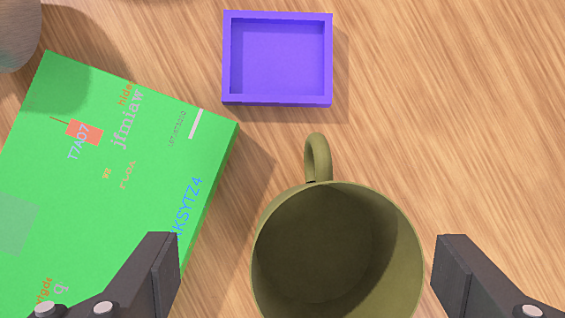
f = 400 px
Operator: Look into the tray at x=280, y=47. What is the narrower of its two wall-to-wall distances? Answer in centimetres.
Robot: 5.6
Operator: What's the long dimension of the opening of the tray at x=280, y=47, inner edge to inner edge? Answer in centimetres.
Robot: 6.9
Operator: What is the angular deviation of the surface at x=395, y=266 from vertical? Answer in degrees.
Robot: 1
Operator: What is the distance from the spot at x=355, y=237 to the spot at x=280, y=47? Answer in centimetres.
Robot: 15.4
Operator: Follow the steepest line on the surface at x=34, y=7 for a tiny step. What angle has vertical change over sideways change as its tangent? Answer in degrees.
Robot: 90
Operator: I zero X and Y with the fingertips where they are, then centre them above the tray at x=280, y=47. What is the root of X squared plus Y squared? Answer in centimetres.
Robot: 12.1
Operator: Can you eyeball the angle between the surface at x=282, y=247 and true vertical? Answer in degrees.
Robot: 90
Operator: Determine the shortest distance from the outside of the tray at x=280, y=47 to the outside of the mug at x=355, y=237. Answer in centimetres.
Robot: 3.5
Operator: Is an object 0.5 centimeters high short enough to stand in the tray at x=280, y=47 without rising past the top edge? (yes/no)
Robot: yes
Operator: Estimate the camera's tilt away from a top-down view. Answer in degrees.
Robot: 5
